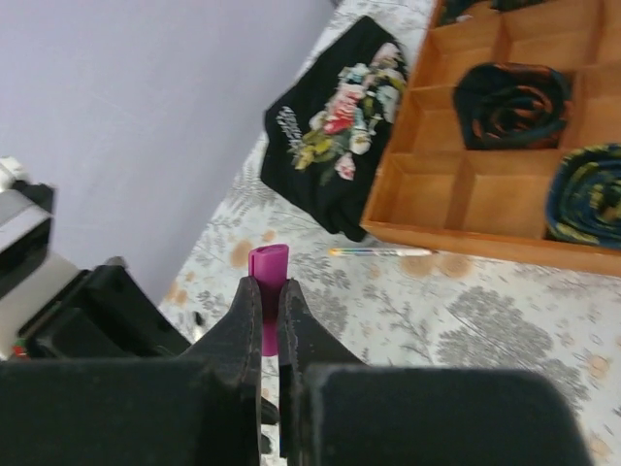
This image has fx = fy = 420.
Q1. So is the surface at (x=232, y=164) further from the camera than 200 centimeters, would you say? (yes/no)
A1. No.

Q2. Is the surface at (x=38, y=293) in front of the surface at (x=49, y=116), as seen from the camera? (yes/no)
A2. Yes.

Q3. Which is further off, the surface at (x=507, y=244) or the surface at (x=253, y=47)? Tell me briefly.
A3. It's the surface at (x=253, y=47).

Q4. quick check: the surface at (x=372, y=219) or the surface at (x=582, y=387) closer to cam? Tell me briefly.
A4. The surface at (x=582, y=387) is nearer the lens.

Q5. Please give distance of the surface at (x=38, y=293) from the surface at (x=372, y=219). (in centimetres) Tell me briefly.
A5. It comes to 34.1 centimeters.

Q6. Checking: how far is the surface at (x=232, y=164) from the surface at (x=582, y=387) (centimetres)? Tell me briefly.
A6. roughly 60.4 centimeters

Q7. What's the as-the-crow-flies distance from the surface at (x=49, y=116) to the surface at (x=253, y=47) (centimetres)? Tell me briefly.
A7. Around 34.5 centimeters, point to point.

